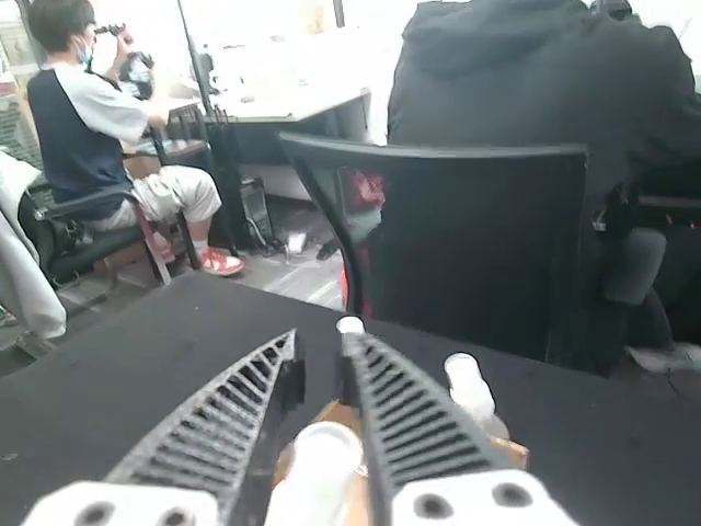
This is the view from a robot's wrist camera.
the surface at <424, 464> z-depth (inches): 3
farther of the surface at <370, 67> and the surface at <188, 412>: surface at <370, 67>
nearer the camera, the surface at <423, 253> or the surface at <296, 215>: surface at <423, 253>
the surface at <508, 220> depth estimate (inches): 23
